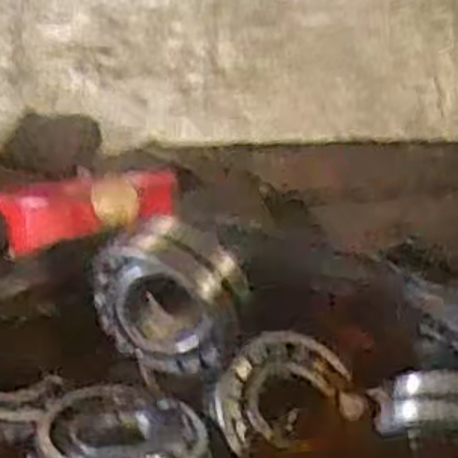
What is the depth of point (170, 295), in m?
0.641
